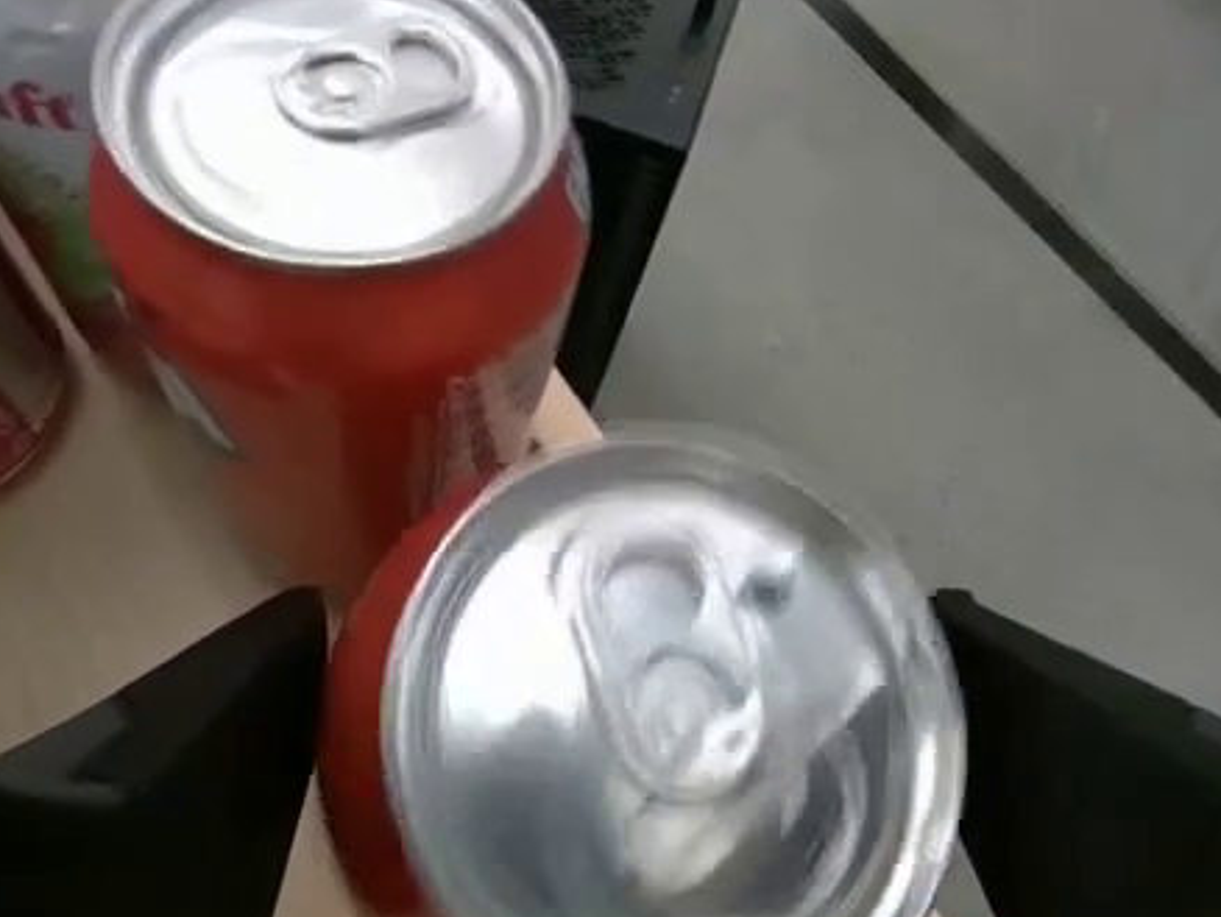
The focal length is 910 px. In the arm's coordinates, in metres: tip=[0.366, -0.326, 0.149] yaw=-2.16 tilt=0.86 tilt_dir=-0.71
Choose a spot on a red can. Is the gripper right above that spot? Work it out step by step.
Red can: at (650, 726)
Where the gripper would land: (631, 633)
Offset right in the image ≈ -0.006 m, ignoring height (the point only appears right of the landing spot because of the viewpoint)
Offset up in the image ≈ -0.017 m
Image right, in the arm's axes = (cos(yaw), sin(yaw)) = (cos(-2.16), sin(-2.16)) = (-0.556, -0.831)
Image up, in the arm's axes = (-sin(yaw), cos(yaw)) = (0.831, -0.556)
Move = offset right × image right + offset up × image up = -0.006 × (-0.556, -0.831) + (-0.017) × (0.831, -0.556) = (-0.011, 0.014) m
Target = tip + move = (0.366, -0.326) + (-0.011, 0.014) = (0.355, -0.312) m
Distance to move = √((-0.011)² + 0.014²) = 0.018 m
Lined up (within 0.02 m)? 0.018 < 0.02, so yes
